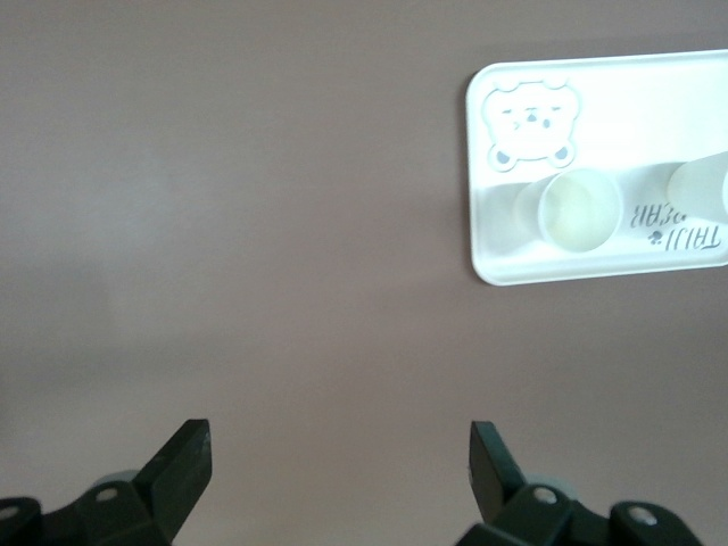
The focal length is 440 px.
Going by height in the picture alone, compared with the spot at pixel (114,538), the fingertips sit higher.
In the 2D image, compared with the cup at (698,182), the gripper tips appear lower.
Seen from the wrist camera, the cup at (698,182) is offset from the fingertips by 329 millimeters right.
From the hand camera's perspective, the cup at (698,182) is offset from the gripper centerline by 131 millimeters up.
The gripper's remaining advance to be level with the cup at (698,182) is 269 millimeters.
